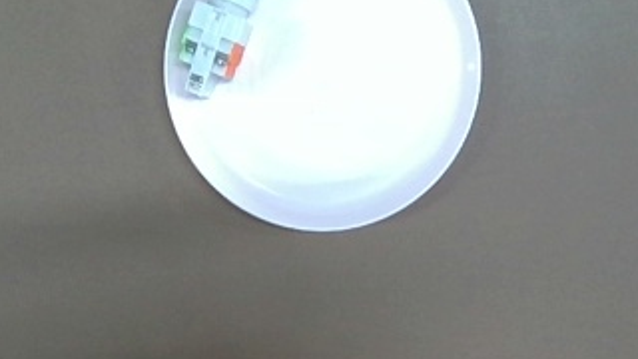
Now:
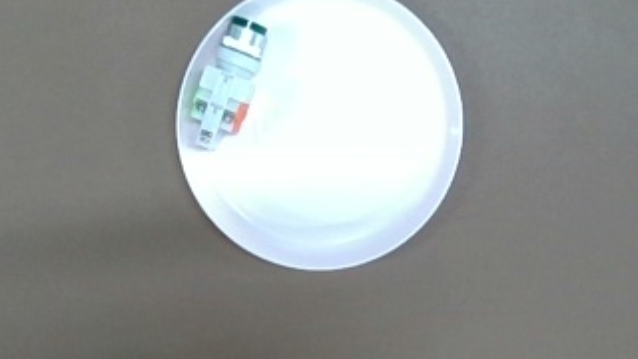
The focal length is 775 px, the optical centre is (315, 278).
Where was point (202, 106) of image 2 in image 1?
[191, 48]
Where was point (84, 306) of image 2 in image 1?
[66, 271]
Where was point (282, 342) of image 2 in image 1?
[281, 310]
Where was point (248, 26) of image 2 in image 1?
out of view
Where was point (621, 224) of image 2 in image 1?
out of view
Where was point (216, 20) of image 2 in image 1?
out of view
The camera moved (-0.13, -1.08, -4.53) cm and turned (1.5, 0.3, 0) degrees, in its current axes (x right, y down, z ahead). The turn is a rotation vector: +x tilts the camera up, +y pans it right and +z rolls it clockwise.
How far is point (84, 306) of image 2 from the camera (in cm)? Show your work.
Match in image 1: (66, 271)
Lens distortion: small
Without the rotation = (66, 271) rotated by (-1.5, -0.3, 0) degrees = (61, 291)
Disparity in x = 61 − 84 = -23 px
Pixels from centre = 61 − 315 = -254 px
Depth = (focal length × move right − pixels from centre × move ahead) / disparity = (775 × (-0.13) − (-254) × (-4.53)) / (-23) = (-100.75 − 1150.62) / (-23) = -1251.37 / (-23) = 54.4 cm
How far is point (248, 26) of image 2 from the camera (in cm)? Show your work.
Match in image 1: out of view, so can't triangulate
Depth by eye ≈ 47.2 cm
